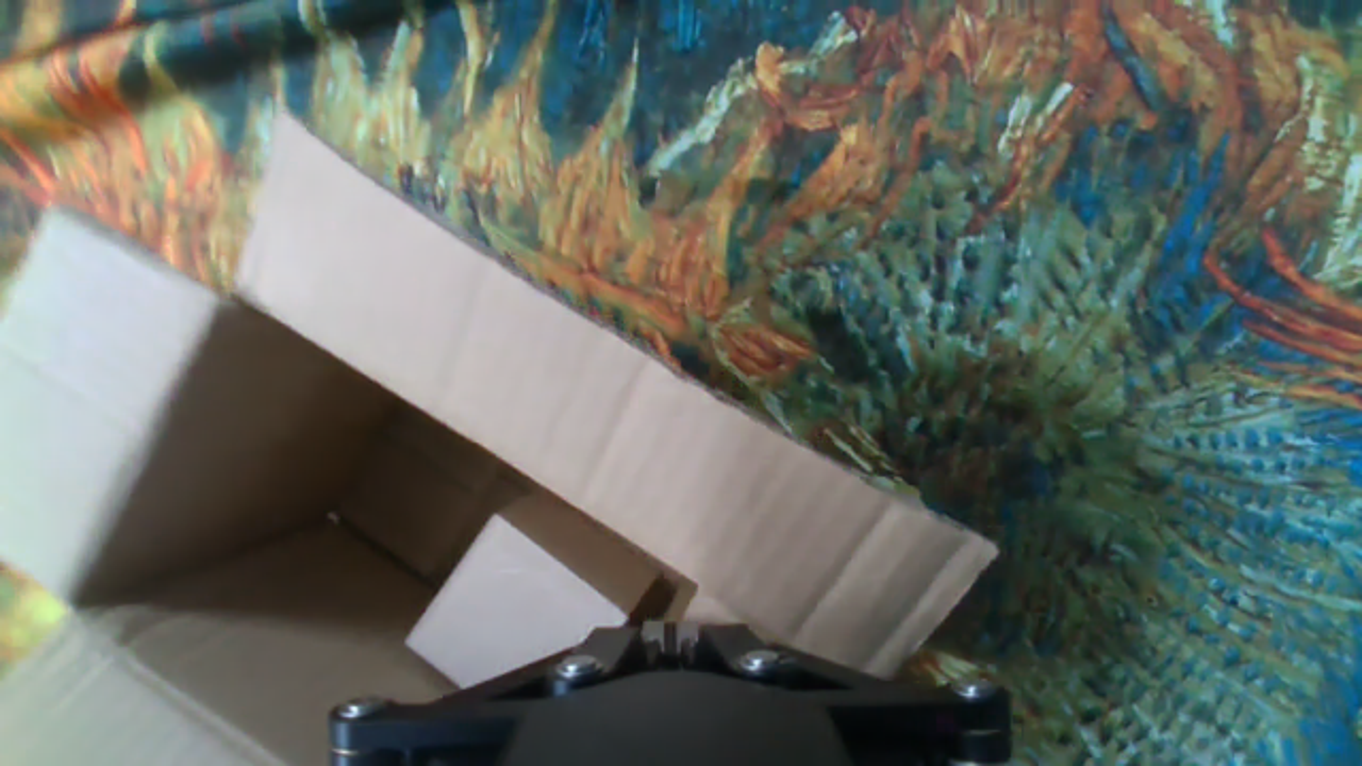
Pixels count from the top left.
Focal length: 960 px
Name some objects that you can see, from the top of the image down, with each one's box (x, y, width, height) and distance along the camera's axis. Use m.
- open cardboard box: [0, 117, 996, 647], 0.395 m
- small white box: [406, 494, 284, 193], 0.334 m

